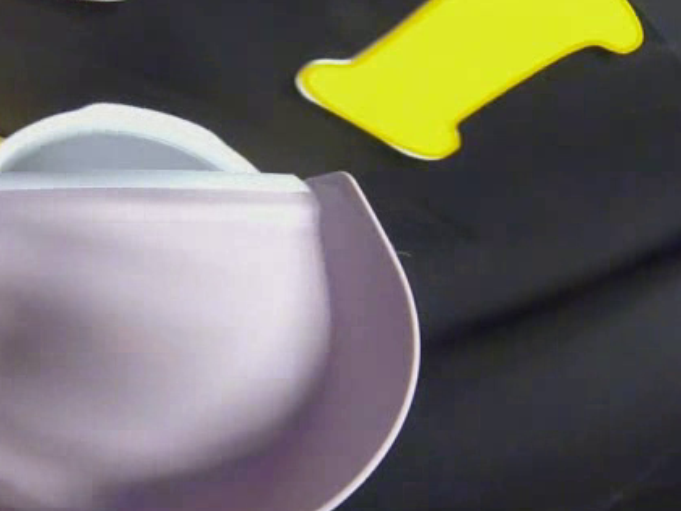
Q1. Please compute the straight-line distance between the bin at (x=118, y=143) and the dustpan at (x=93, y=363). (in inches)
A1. 9.9 in

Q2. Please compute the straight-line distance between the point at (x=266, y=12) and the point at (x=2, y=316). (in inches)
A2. 12.8 in

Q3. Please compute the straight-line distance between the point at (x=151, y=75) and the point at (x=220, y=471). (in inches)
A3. 15.4 in

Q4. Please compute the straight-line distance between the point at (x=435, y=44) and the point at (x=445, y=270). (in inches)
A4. 13.4 in

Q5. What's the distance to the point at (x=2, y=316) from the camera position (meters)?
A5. 0.140 m

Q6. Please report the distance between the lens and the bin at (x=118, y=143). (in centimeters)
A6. 34.5 cm

